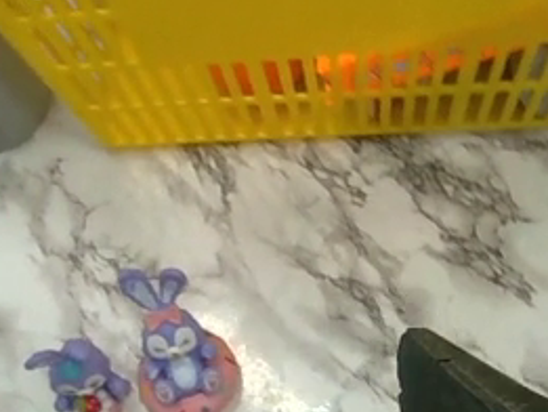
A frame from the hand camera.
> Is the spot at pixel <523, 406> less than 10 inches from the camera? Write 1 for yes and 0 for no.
1
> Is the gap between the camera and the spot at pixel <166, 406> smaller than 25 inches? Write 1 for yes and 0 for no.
1
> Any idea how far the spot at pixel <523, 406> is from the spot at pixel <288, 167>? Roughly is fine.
They're about 19 inches apart.
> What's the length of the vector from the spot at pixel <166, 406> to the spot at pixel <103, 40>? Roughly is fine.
Best guess: 9 inches.
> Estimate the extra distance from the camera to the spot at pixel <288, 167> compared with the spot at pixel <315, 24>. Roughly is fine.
The spot at pixel <288, 167> is 5 inches farther back.
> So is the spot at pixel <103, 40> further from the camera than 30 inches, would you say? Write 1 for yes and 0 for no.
0
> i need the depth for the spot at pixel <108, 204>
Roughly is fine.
Looks like 23 inches.
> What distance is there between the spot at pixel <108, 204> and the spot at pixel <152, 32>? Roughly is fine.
7 inches or so.
